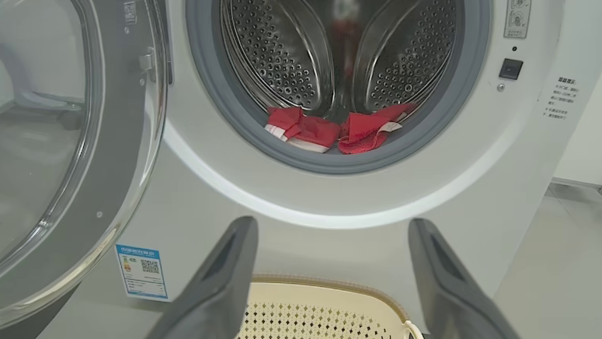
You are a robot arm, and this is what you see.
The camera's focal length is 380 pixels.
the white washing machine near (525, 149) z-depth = 17.3 inches
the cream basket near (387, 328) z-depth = 20.9 inches
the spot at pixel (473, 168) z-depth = 18.1 inches
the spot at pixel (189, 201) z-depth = 21.4 inches
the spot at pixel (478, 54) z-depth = 16.2 inches
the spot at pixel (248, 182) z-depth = 20.6 inches
